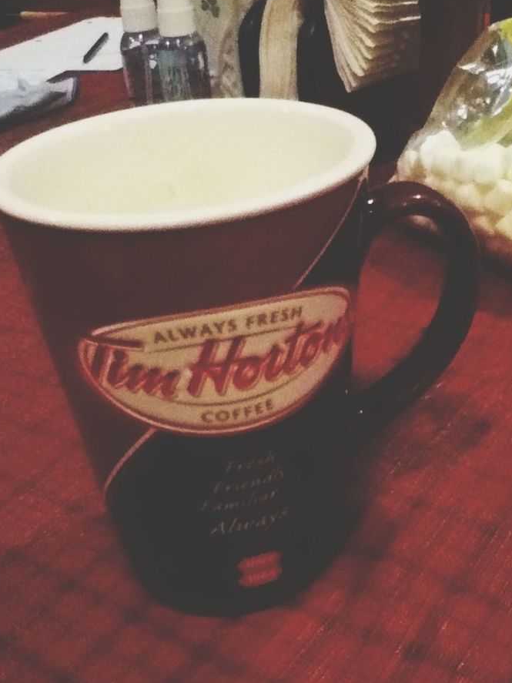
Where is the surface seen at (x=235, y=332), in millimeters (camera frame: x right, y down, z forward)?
(-6, -2, 212)

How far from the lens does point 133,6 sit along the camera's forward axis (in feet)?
2.32

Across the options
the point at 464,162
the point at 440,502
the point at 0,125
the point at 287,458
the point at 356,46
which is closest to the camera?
the point at 287,458

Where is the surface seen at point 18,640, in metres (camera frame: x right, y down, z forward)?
(-0.08, 0.10, 0.26)

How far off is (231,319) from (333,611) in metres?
0.11

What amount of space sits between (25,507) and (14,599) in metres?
0.05

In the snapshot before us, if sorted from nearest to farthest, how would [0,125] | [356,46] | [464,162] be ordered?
[464,162]
[356,46]
[0,125]

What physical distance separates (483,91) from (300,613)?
34cm

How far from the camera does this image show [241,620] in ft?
0.87

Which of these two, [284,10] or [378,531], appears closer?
[378,531]

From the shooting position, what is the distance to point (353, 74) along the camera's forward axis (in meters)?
0.58

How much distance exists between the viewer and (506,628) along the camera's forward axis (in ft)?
0.82

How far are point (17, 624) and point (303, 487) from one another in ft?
0.35

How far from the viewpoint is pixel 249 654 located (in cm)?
25

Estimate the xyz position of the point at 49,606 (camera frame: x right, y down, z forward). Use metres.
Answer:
(-0.07, 0.09, 0.27)

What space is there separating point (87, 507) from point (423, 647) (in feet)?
0.45

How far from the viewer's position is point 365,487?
31 cm

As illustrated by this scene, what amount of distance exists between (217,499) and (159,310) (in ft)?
0.23

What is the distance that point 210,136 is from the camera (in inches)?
11.8

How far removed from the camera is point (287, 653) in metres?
0.25

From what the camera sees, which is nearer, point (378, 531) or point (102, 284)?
point (102, 284)

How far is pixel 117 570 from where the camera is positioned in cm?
28
